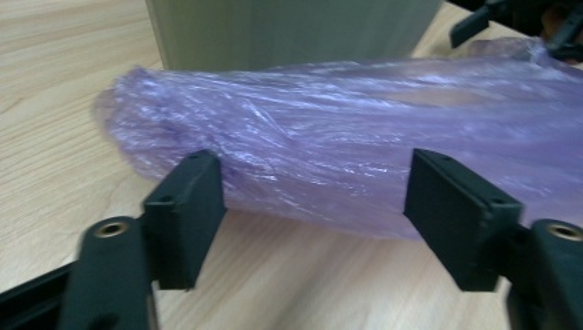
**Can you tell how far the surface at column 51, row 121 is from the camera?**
About 17.7 centimetres.

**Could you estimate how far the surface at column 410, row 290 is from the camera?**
About 14.7 centimetres.

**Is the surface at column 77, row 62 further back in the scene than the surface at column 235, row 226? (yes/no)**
Yes.

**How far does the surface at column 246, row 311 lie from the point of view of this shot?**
About 12.9 centimetres.

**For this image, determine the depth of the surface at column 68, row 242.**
About 13.4 centimetres.

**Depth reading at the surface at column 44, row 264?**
About 12.7 centimetres.

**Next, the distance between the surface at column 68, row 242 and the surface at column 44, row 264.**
About 1.1 centimetres.

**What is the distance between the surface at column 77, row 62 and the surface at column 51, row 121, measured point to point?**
About 6.4 centimetres.

